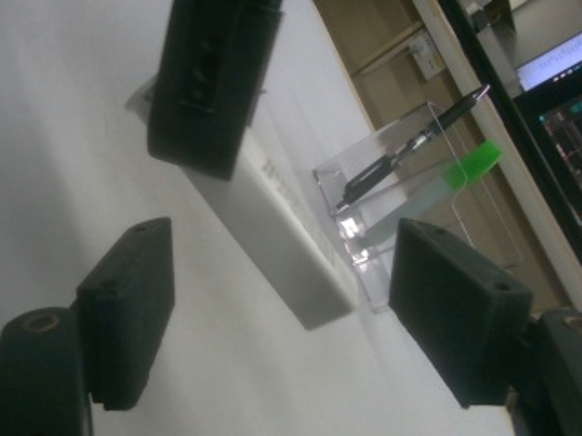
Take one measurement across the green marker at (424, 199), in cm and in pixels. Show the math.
Real size ≈ 11.4 cm
Edges: (361, 243), (497, 149)
Size in the image = √((497 − 361)² + (243 − 149)²) = 165 px
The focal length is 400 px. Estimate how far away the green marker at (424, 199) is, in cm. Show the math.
Distance from the camera = focal length × real size / size in the image = 400 × 11.4 / 165 = 27.6 cm
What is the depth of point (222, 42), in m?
0.085
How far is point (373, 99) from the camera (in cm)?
176.6
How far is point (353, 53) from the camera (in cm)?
175.1
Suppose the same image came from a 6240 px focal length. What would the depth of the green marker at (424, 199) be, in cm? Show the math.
Distance from the camera = focal length × real size / size in the image = 6240 × 11.4 / 165 = 431.1 cm
